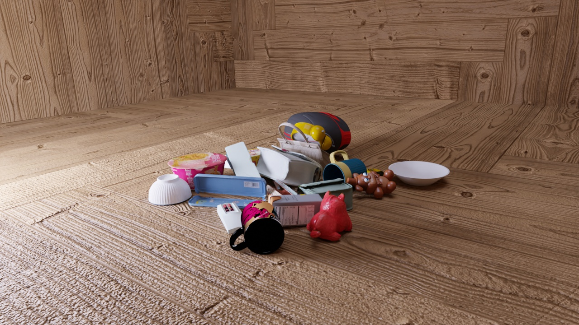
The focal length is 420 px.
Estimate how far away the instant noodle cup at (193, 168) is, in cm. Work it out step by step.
Endpoints: (167, 163), (224, 163)
True size ≈ 17.6 cm
Apparent size = 224 − 167 = 57 px
Depth = focal length × true size / apparent size = 420 × 17.6 / 57 = 129.7 cm
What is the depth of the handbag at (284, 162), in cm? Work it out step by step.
Endpoints: (258, 160), (322, 177)
True size ≈ 20.0 cm
Apparent size = √((322 − 258)² + (177 − 160)²) = 66 px
Depth = focal length × true size / apparent size = 420 × 20.0 / 66 = 127.3 cm
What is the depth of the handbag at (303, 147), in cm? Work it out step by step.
Endpoints: (277, 139), (324, 160)
True size ≈ 16.8 cm
Apparent size = √((324 − 277)² + (160 − 139)²) = 51 px
Depth = focal length × true size / apparent size = 420 × 16.8 / 51 = 138.4 cm
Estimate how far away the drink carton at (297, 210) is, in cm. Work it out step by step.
Endpoints: (272, 205), (321, 202)
True size ≈ 11.4 cm
Apparent size = √((321 − 272)² + (205 − 202)²) = 49 px
Depth = focal length × true size / apparent size = 420 × 11.4 / 49 = 97.7 cm
